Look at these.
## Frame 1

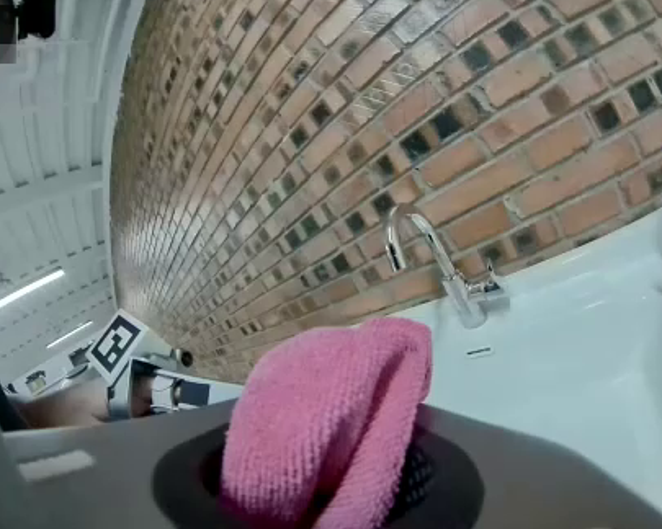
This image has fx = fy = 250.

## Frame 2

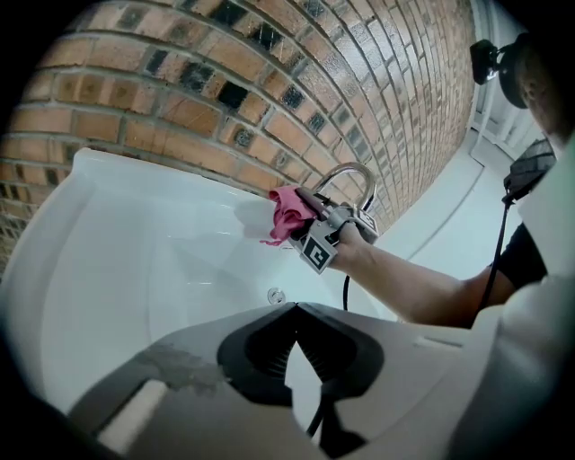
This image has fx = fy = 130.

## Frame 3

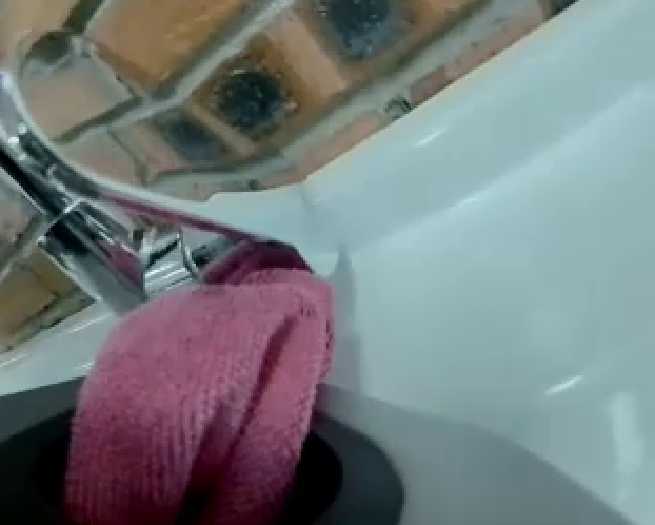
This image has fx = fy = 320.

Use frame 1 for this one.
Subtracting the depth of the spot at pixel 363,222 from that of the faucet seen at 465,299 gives -141 millimetres.
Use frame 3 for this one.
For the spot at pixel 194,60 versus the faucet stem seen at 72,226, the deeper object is the spot at pixel 194,60.
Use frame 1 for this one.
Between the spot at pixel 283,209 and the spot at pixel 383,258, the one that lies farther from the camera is the spot at pixel 283,209.
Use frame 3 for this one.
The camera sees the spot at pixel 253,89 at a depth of 133 millimetres.
